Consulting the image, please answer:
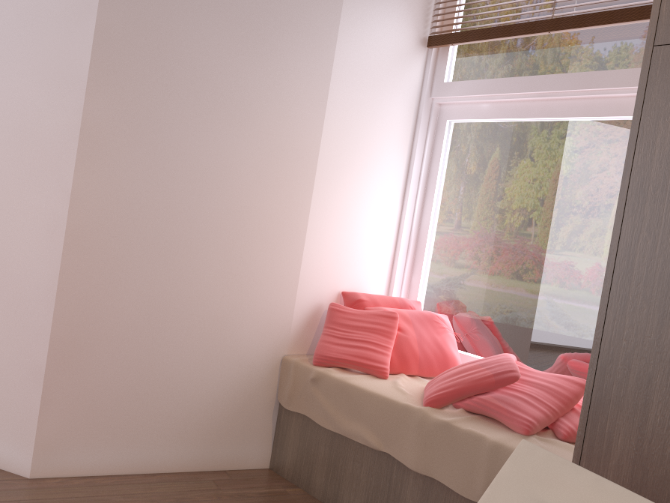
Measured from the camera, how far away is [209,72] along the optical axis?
8.91 feet

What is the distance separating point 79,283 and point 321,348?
3.38ft

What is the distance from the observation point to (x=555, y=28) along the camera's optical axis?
2.80 meters

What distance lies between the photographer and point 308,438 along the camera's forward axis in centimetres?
286

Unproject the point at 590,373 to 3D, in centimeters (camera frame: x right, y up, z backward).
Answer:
(76, -36, -196)

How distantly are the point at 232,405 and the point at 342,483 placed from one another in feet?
1.96

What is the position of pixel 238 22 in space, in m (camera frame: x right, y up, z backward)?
(-0.40, 0.94, -2.75)

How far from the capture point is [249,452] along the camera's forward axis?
9.80 feet

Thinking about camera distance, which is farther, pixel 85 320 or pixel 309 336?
pixel 309 336

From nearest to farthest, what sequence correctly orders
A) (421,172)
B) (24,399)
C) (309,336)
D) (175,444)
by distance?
(24,399), (175,444), (309,336), (421,172)

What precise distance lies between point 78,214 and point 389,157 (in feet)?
4.90

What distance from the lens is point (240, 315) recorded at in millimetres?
2896

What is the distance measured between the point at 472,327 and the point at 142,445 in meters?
1.57

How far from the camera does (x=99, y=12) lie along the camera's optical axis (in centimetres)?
250

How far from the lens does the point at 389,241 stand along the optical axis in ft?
11.1

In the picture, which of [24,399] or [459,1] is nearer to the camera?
[24,399]

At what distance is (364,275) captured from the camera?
10.8ft

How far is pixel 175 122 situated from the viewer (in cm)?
267

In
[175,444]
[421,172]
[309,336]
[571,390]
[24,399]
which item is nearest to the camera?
[571,390]

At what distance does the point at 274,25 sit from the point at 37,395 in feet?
5.81

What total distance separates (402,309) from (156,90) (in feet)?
4.83

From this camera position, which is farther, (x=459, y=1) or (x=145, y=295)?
(x=459, y=1)

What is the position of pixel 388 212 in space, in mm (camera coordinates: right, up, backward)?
(271, 196, -3338)
